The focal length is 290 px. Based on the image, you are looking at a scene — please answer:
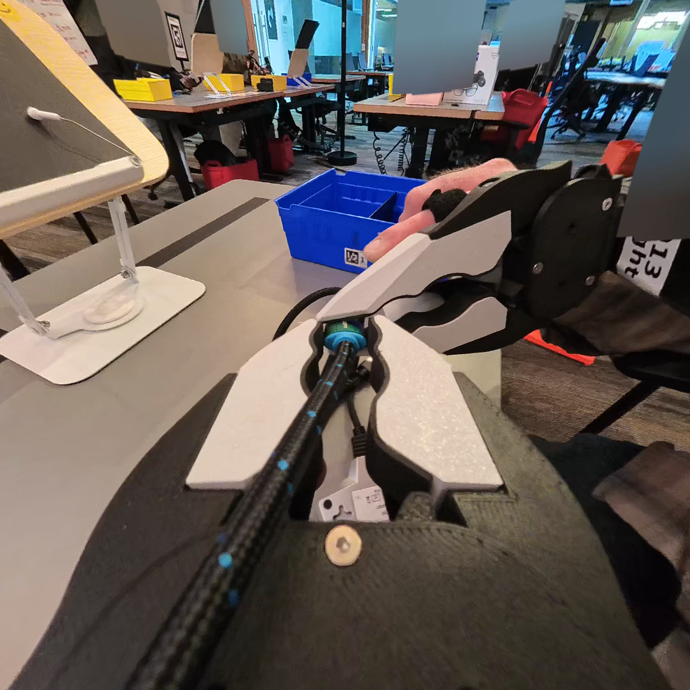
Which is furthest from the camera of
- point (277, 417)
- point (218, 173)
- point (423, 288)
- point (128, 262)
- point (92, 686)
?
point (218, 173)

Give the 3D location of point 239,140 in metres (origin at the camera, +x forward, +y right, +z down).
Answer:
(3.032, -1.105, -2.143)

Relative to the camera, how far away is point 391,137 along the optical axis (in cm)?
455.4

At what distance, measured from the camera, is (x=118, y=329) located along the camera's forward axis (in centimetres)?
39.4

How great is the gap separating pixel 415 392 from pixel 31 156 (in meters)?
0.441

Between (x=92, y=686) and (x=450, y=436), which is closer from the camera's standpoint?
(x=92, y=686)

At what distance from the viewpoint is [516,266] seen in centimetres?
15.3

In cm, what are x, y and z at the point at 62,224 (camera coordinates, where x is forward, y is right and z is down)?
(228.2, -222.8, -95.0)

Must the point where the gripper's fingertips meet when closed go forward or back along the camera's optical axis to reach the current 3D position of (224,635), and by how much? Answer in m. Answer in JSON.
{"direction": "back", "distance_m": 0.103}

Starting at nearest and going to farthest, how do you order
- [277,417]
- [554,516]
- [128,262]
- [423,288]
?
[554,516] → [277,417] → [423,288] → [128,262]

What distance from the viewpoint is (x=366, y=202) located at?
60.3 cm

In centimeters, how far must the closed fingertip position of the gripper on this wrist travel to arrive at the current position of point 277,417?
7.4

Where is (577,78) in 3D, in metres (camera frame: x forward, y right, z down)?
(1.839, 1.478, -1.695)

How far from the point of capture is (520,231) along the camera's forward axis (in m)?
0.144

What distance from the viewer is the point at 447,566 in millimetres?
46

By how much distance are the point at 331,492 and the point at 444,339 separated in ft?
0.575

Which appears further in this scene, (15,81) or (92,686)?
(15,81)

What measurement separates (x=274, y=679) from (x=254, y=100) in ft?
9.967

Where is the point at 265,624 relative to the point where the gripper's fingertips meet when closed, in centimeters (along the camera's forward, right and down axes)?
(-10.2, -1.2, 5.0)

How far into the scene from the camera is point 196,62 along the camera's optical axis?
2022mm

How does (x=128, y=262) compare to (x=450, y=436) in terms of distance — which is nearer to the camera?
(x=450, y=436)

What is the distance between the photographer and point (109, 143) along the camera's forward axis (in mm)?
349

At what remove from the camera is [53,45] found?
34.6 cm

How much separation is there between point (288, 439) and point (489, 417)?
5.3 centimetres

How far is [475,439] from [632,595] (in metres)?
0.294

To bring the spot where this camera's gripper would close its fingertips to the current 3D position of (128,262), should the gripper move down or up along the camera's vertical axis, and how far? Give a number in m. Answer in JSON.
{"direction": "up", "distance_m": 0.115}

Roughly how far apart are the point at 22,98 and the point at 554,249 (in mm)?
515
